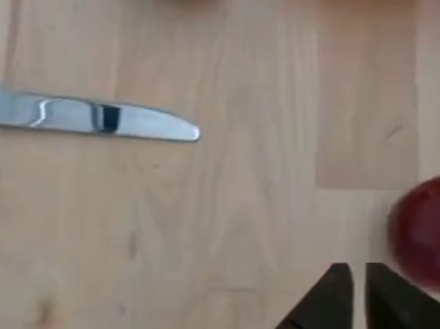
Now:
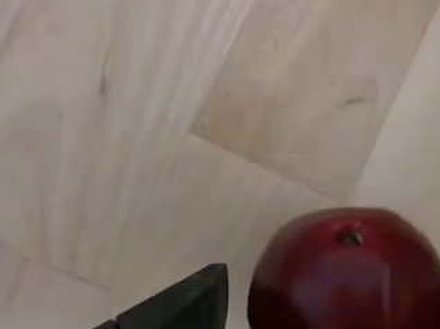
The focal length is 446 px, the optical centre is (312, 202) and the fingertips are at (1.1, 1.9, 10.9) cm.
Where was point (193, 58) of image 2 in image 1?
[301, 151]
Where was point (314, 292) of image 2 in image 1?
[420, 232]
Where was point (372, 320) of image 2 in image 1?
out of view
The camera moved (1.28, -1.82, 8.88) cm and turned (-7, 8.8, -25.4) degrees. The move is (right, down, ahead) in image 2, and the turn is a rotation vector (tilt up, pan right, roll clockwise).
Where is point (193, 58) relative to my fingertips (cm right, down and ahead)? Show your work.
Match in image 1: (301, 151)
Lens distortion: small
Without the rotation = (301, 151) rotated by (7, -8.8, 25.4) degrees = (269, 80)
Parallax in x = 269 − 193 = 76 px
Pixels from centre = 269 − 312 = -43 px
Depth = (focal length × move right − pixels from centre × move ahead) / parallax = (446 × 1.28 − (-43) × 8.88) / 76 = (570.88 − (-381.84)) / 76 = 952.72 / 76 = 12.5 cm
Right of the camera = (x − centre x) × depth / focal length = (193 − 312) × 12.5 / 446 = -3.3 cm
Down from the camera = (y − centre y) × depth / focal length = (58 − 202) × 12.5 / 446 = -4.0 cm
From the fingertips = (right, down, depth) − fingertips = (-3.3, -4.0, 12.5) − (1.1, 1.9, 10.9) = (-4.4, -5.9, 1.6) cm
If I closed now, would that point be between the fingertips? no
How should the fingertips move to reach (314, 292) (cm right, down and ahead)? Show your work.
Match in image 1: (420, 232)
Lens distortion: small
Without the rotation = (420, 232) rotated by (7, -8.8, 25.4) degrees = (340, 207)
Parallax in y = 207 − 292 = -85 px
Pixels from centre = 207 − 202 = 5 px
Depth = (focal length × move down − pixels from centre × move ahead) / parallax = (446 × (-1.82) − 5 × 8.88) / (-85) = (-811.72 − 44.4) / (-85) = -856.12 / (-85) = 10.1 cm
Right of the camera = (x − centre x) × depth / focal length = (314 − 312) × 10.1 / 446 = 0.0 cm
Down from the camera = (y − centre y) × depth / focal length = (292 − 202) × 10.1 / 446 = 2.0 cm
From the fingertips = (right, down, depth) − fingertips = (0.0, 2.0, 10.1) − (1.1, 1.9, 10.9) = (-1.1, 0.1, -0.8) cm
If I closed now, would that point be between the fingertips? yes
